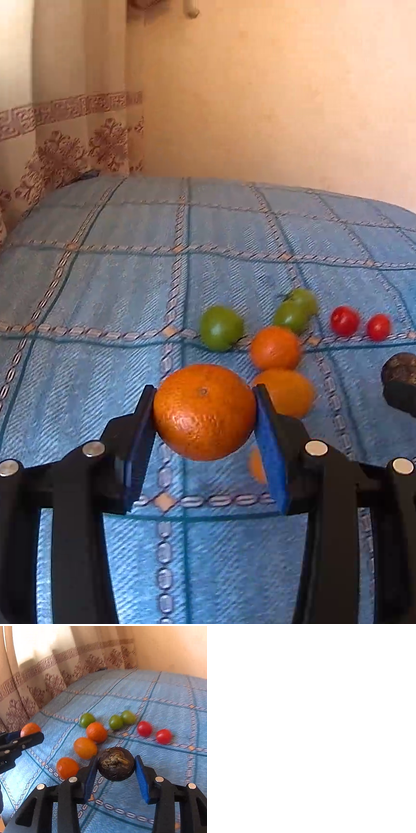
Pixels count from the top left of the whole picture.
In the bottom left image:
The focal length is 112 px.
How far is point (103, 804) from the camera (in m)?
0.130
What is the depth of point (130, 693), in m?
0.311
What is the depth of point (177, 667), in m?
0.804
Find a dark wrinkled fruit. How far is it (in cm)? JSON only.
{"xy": [116, 763], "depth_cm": 10.4}
